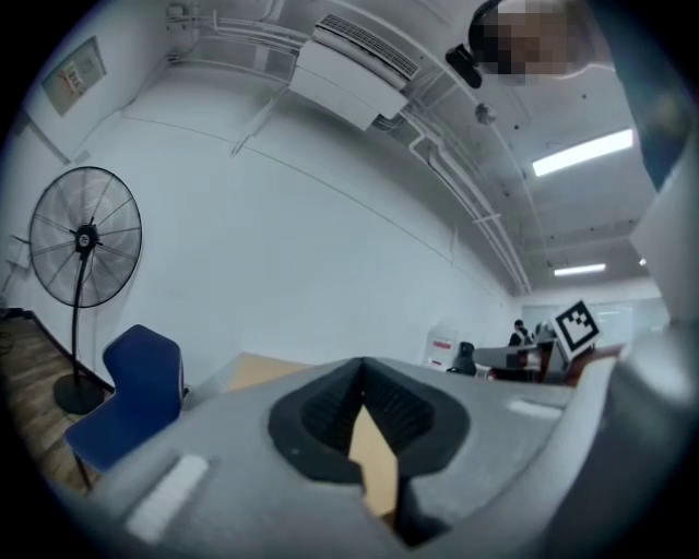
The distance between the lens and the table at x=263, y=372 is 0.88 m.
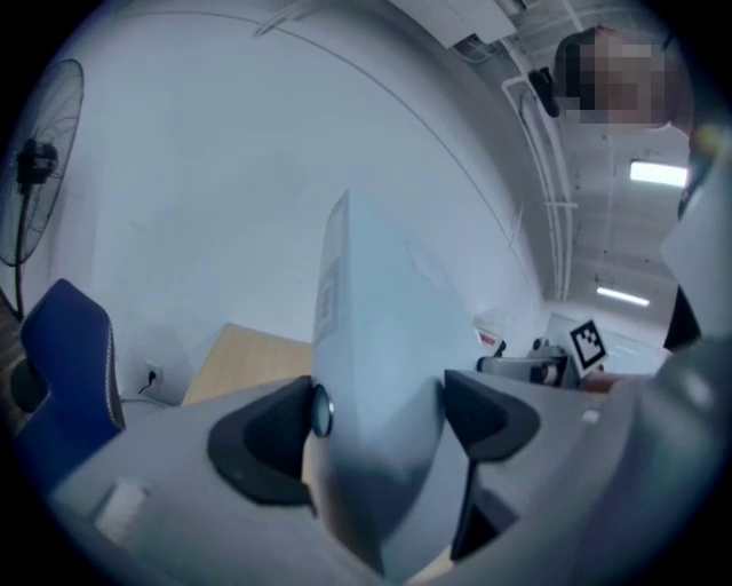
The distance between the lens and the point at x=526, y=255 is 2.20 m.
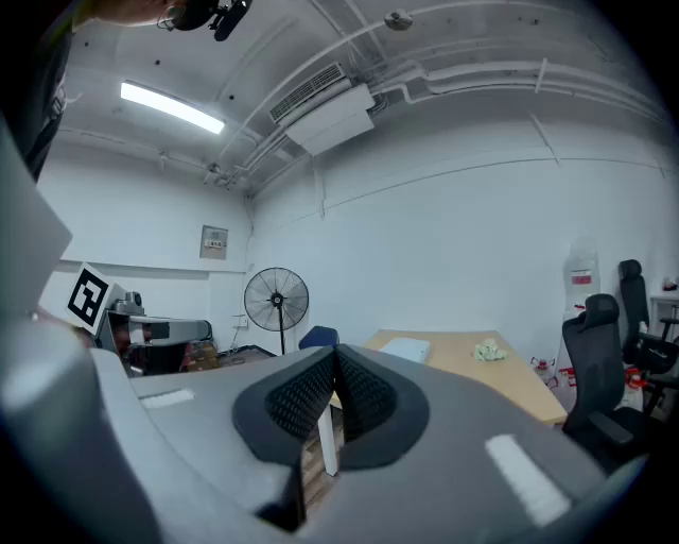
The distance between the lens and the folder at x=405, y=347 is 1.05 m.
